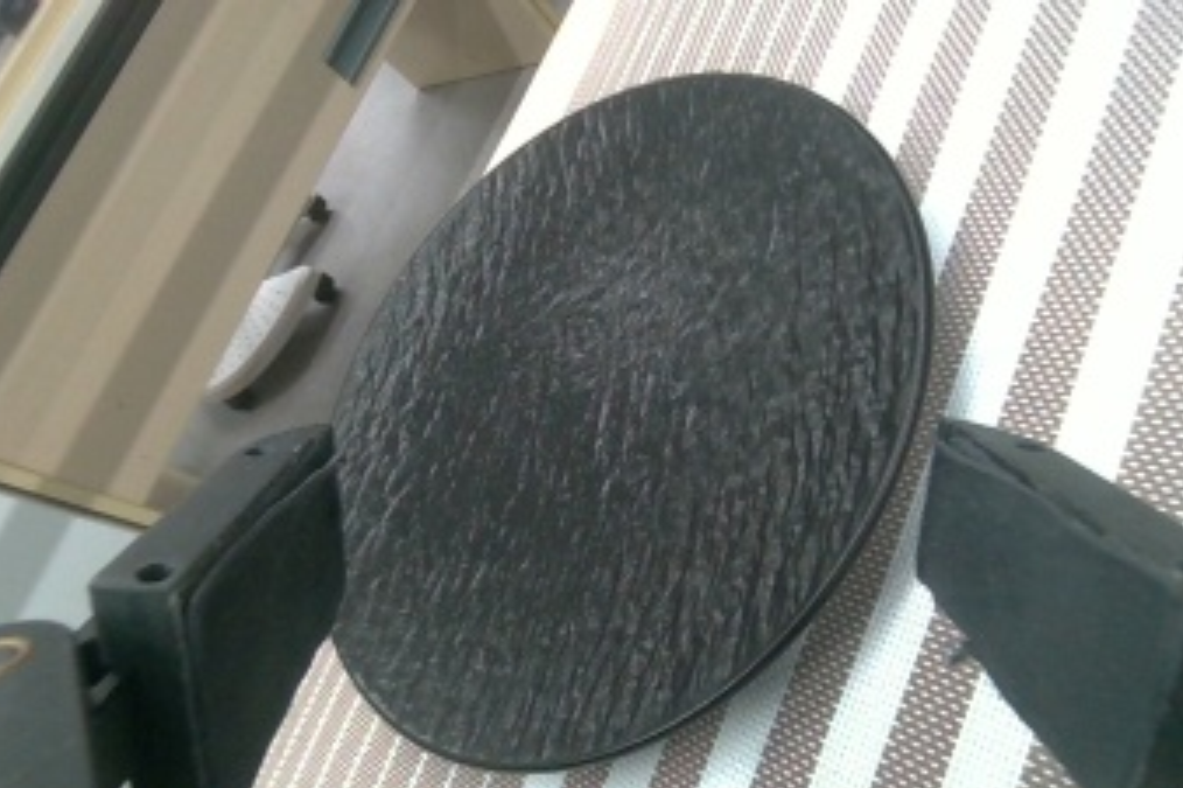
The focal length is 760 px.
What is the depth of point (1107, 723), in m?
0.066
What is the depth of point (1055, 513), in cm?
7.0
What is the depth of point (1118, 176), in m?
0.163
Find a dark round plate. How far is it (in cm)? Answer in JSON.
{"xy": [628, 411], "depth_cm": 21.7}
